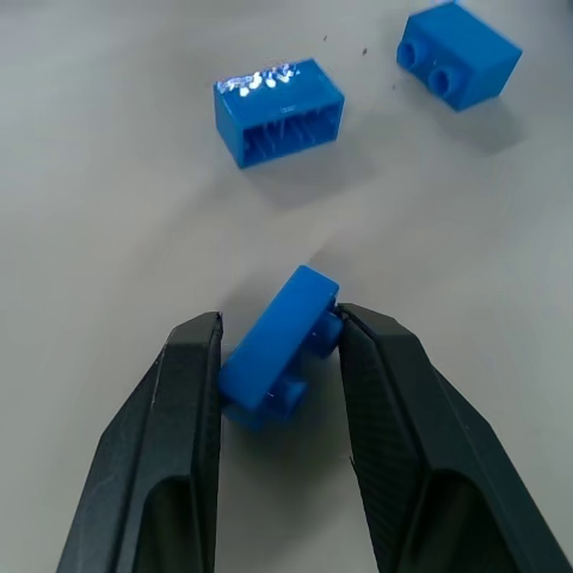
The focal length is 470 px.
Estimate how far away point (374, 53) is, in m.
0.170
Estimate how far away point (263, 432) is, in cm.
10.0
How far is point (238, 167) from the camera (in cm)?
14.0
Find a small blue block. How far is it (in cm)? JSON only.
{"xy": [277, 347], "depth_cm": 8.9}
